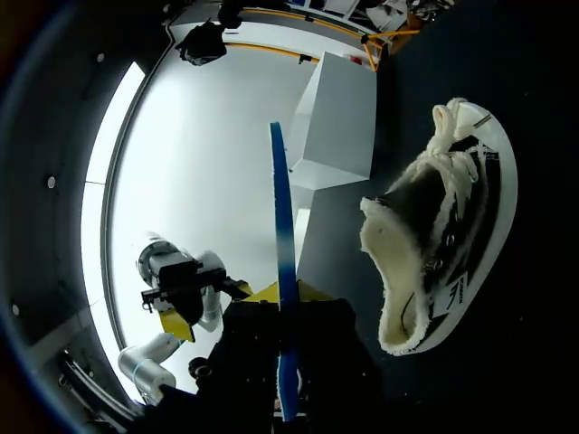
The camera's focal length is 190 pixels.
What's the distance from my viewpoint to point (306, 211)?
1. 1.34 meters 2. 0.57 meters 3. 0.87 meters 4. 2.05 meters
1
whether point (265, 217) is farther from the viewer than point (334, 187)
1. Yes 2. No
1
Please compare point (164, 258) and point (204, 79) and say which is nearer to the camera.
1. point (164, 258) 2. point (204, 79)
1
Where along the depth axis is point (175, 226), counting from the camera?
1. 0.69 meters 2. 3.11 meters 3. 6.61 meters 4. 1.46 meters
4
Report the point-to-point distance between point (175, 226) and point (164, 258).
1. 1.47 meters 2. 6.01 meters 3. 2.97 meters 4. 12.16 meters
1
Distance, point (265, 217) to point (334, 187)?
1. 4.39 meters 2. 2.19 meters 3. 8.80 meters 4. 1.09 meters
4
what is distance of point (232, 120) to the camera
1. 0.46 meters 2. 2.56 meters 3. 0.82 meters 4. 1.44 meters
4
